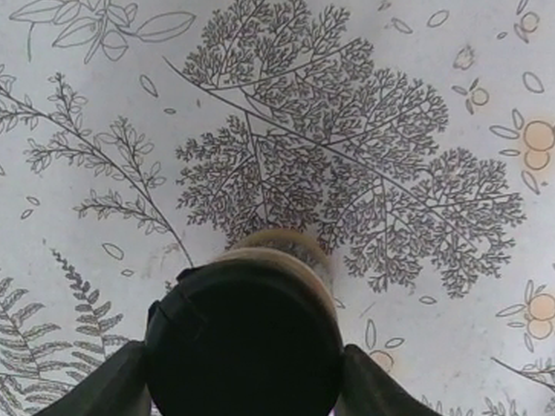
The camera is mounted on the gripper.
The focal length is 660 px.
the point at <136, 404> camera depth	5 in
which nearer the point at <211, 318> or the point at <346, 224>	the point at <211, 318>
est. distance the point at <346, 224> to the point at <389, 54>	2 in
the point at <389, 54> depth from viewpoint	9 in
camera-to-point at <144, 84> distance	9 in
estimated 3D distance, the point at <136, 404> to the point at <5, 80>	6 in
dist the point at <144, 84> to the point at <211, 318>	5 in
sensor-to-point at <5, 80> distance	9 in
